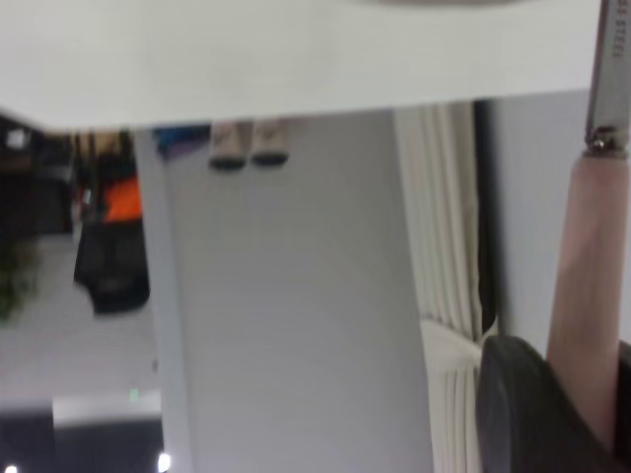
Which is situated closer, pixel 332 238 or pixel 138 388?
pixel 332 238

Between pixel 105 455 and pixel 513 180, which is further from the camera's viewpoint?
pixel 105 455

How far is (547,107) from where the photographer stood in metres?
0.830

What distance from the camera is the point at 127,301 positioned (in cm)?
290.6

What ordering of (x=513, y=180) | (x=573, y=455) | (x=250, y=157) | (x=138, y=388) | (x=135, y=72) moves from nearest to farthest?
(x=573, y=455)
(x=135, y=72)
(x=513, y=180)
(x=250, y=157)
(x=138, y=388)

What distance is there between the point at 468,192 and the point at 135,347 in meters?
2.464

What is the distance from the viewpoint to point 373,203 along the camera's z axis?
1.575 metres

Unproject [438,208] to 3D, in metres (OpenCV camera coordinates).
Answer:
(0.245, -0.075, 1.277)

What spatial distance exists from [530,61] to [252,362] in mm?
1329

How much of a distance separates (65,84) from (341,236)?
46.26 inches

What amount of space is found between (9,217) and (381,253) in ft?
6.445

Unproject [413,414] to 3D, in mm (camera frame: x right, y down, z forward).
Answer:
(245, 459, 1626)

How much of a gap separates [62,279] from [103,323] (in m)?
0.313

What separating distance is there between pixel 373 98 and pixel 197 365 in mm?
1286

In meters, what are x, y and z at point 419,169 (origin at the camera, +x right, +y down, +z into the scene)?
(0.217, -0.165, 1.347)

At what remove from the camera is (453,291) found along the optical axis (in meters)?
1.316

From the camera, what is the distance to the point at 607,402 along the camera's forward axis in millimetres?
110

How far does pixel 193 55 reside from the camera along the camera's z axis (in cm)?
40.4

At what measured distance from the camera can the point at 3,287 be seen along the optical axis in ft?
10.668

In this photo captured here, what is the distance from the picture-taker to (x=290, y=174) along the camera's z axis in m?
1.599

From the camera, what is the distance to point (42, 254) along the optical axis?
3.181 m

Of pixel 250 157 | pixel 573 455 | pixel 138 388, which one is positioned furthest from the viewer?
pixel 138 388

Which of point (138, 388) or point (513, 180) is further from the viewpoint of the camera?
point (138, 388)
